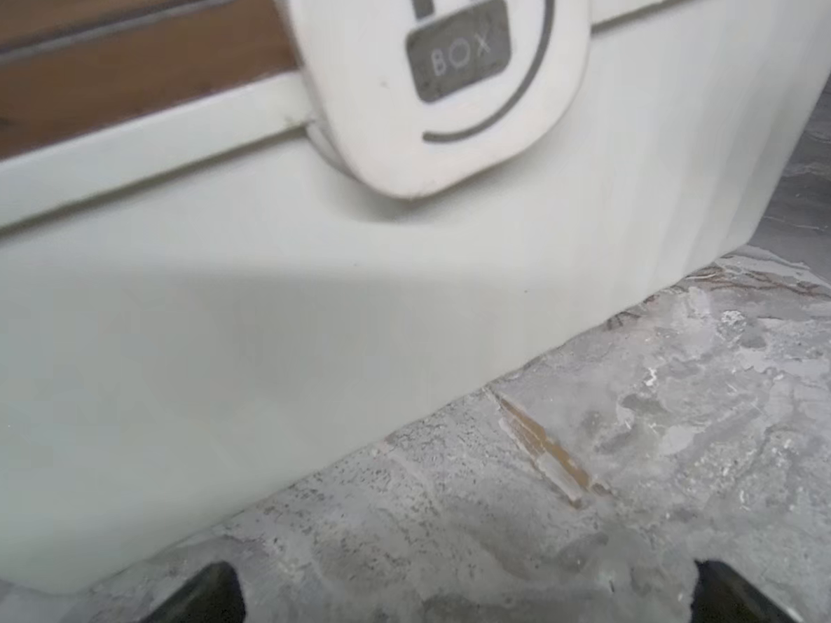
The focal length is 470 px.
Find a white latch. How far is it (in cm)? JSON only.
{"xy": [439, 24], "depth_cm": 7.4}
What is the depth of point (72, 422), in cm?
10.8
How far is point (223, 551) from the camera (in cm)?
16.4
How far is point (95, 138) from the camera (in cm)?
7.1
